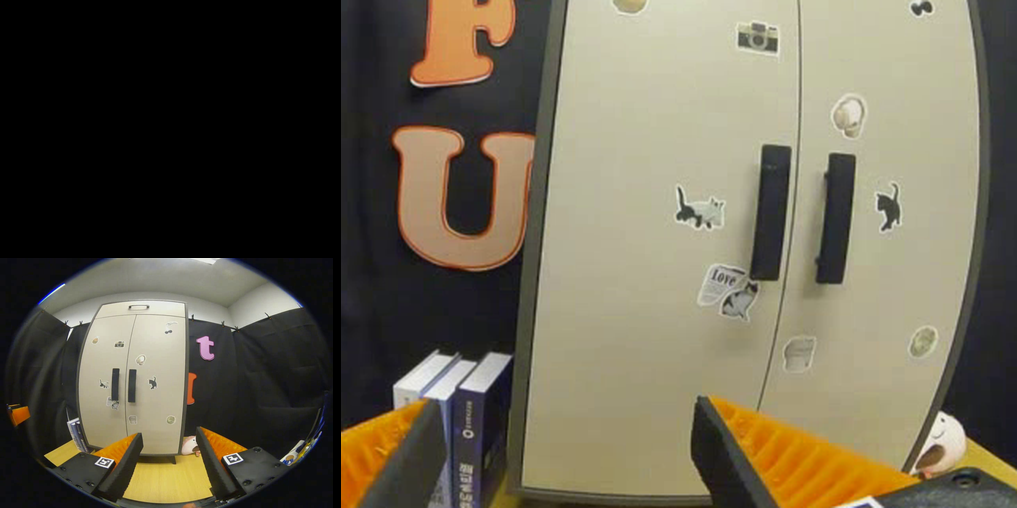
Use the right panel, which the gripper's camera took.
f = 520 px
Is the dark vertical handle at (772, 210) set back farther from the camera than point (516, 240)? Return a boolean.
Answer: False
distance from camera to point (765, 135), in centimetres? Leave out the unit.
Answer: 51.2
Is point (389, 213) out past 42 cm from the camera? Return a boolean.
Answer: True
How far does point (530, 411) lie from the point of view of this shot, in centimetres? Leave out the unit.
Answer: 53.3
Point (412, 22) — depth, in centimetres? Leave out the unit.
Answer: 88.2
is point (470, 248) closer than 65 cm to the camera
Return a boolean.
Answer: False
